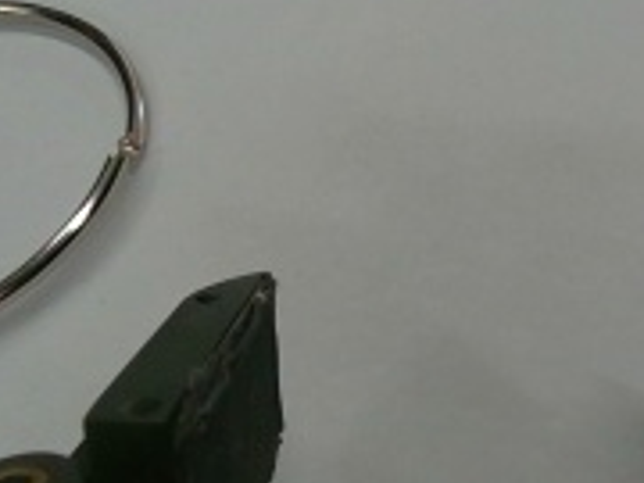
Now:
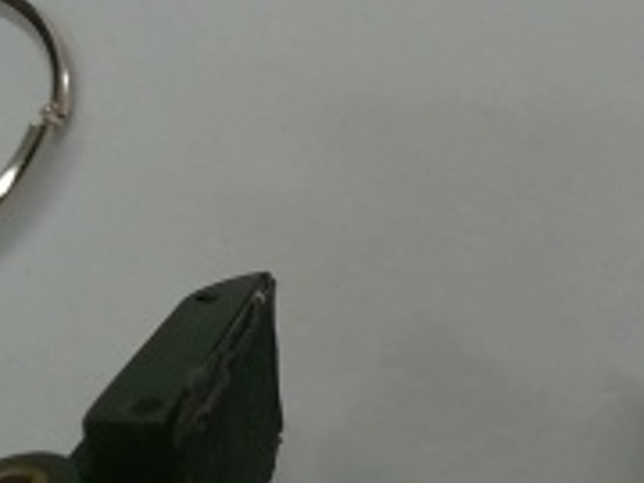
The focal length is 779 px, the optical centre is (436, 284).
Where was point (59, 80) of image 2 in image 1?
[134, 111]
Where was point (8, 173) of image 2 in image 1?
[86, 205]
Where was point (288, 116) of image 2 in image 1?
[362, 150]
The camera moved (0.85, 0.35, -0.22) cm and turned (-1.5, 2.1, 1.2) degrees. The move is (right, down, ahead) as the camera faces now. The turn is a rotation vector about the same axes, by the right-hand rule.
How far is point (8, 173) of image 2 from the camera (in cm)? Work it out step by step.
Same point in image 1: (86, 205)
Lens distortion: small
Without the rotation = (86, 205) rotated by (1.5, -2.1, -1.2) degrees = (48, 191)
Disparity in x = 48 - 8 = 40 px
Pixels from centre = 48 - 436 = -388 px
Depth = (focal length * move right - pixels from centre * move ahead) / disparity = (779 * 0.85 - (-388) * (-0.22)) / 40 = (662.15 - 85.36) / 40 = 576.79 / 40 = 14.4 cm
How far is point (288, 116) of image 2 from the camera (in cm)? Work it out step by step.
Same point in image 1: (362, 150)
Lens distortion: small
Without the rotation = (362, 150) rotated by (1.5, -2.1, -1.2) degrees = (330, 130)
Disparity in x = 330 - 288 = 42 px
Pixels from centre = 330 - 436 = -106 px
Depth = (focal length * move right - pixels from centre * move ahead) / disparity = (779 * 0.85 - (-106) * (-0.22)) / 42 = (662.15 - 23.32) / 42 = 638.83 / 42 = 15.2 cm
